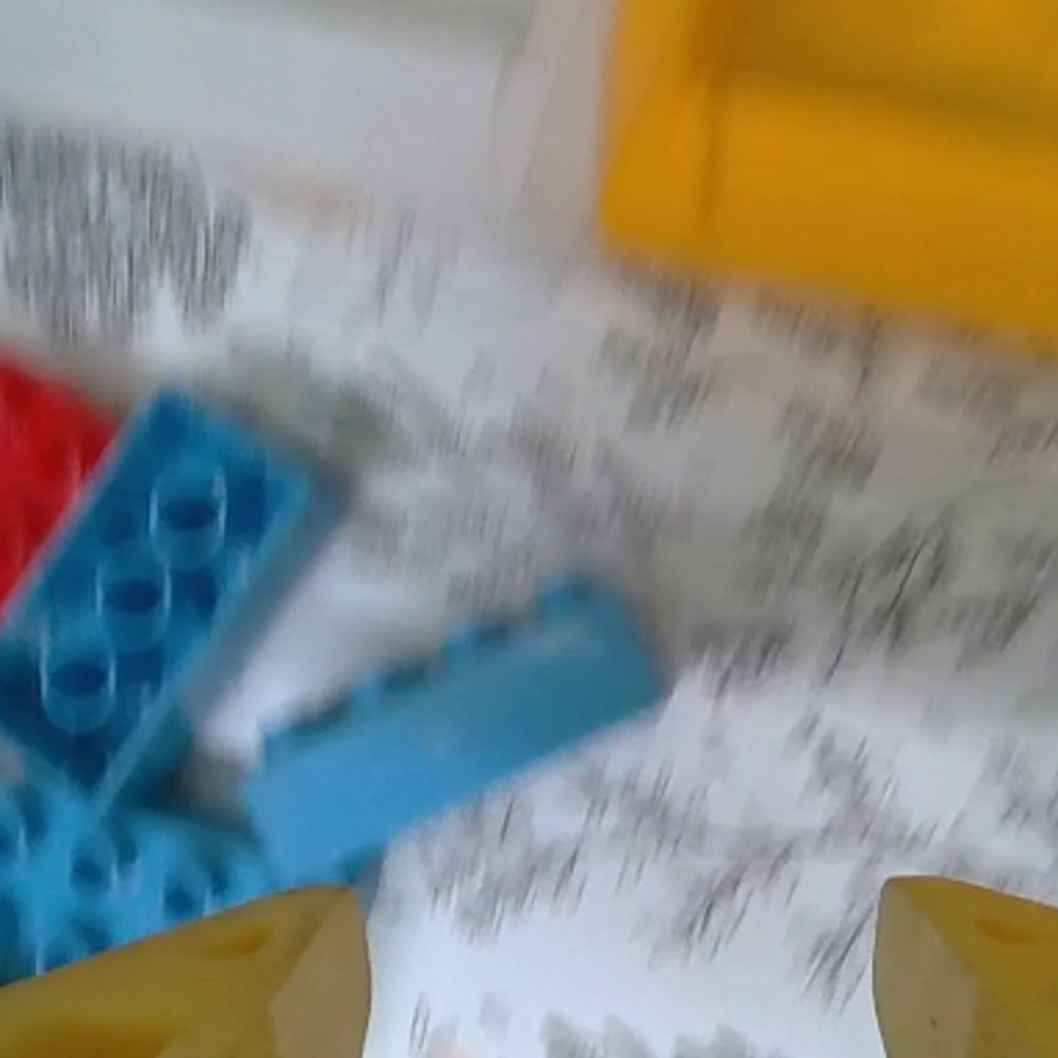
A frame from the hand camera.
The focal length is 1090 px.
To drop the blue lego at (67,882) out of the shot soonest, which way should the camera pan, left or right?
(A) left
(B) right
B

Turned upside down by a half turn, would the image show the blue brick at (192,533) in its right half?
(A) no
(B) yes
B

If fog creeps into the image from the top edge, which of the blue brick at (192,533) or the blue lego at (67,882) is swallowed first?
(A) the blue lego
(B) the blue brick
B

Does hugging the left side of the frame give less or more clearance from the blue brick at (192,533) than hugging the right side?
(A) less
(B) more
A

